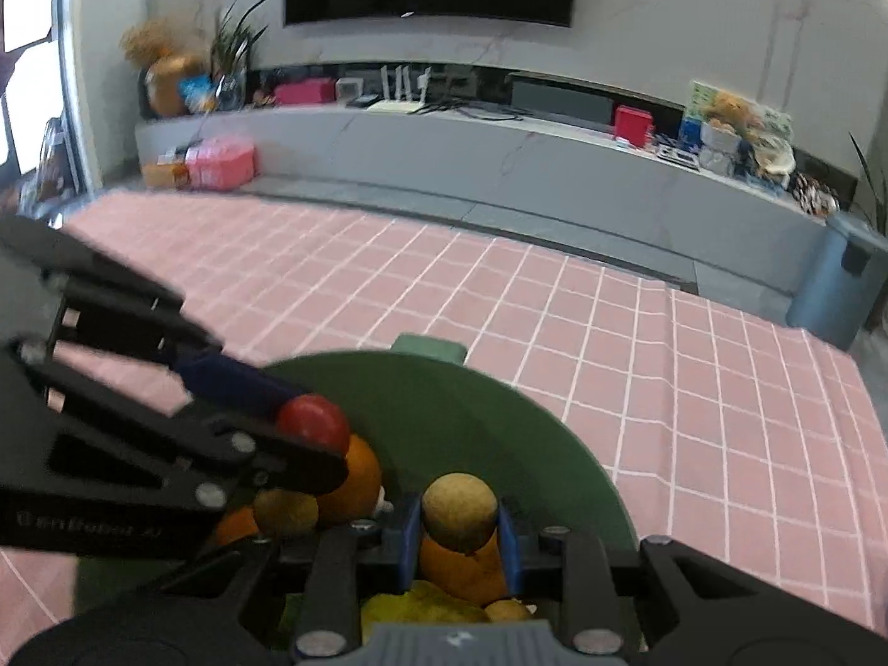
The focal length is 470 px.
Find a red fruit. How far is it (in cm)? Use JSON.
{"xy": [313, 420], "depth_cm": 16.0}
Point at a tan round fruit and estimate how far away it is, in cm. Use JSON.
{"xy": [459, 520], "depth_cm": 13.8}
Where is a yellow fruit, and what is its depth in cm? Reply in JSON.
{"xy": [418, 607], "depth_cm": 14.7}
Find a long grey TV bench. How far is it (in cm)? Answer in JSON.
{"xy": [468, 154], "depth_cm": 151.6}
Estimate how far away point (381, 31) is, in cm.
149.4
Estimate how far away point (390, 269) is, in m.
0.418
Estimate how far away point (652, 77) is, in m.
1.303
